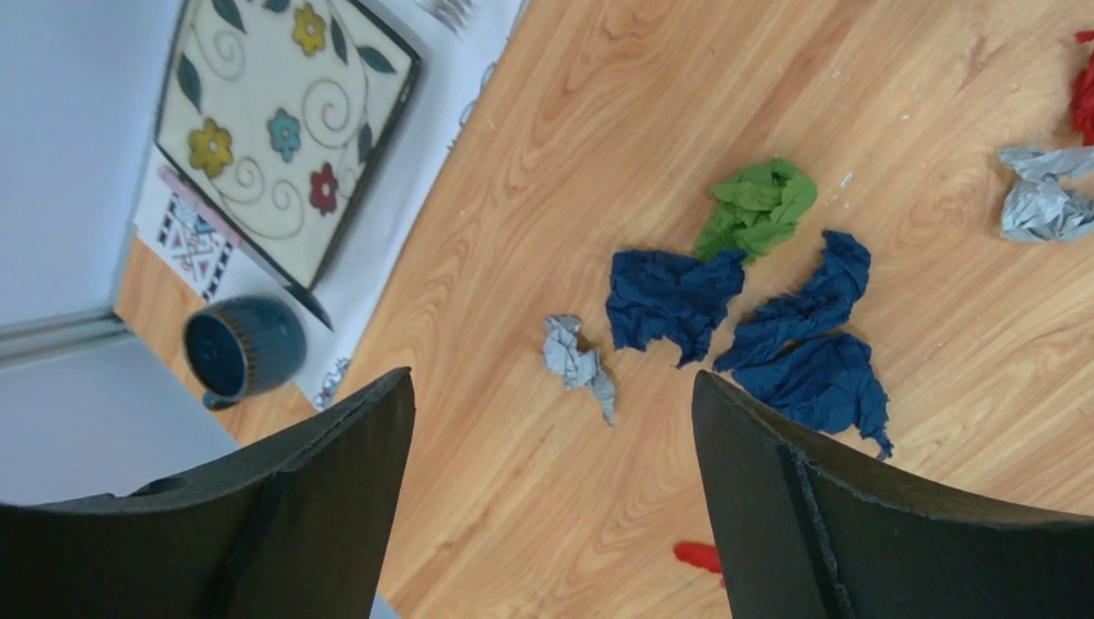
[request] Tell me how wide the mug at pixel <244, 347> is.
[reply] roughly 9.4 centimetres
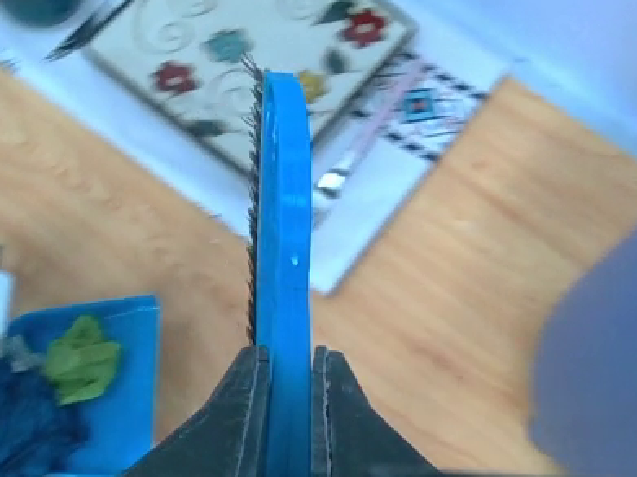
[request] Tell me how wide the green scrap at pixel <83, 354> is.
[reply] roughly 4.6 centimetres
